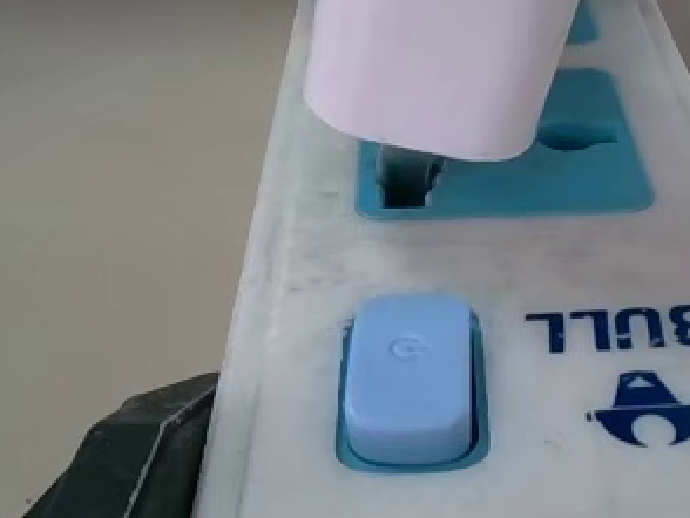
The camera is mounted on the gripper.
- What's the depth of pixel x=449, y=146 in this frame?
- 8.9 cm.
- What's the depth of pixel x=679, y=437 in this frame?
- 7.2 cm.
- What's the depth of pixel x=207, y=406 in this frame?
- 8.4 cm.
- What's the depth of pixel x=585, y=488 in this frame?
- 7.0 cm.
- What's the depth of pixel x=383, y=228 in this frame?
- 9.8 cm.
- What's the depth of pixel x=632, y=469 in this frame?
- 7.1 cm.
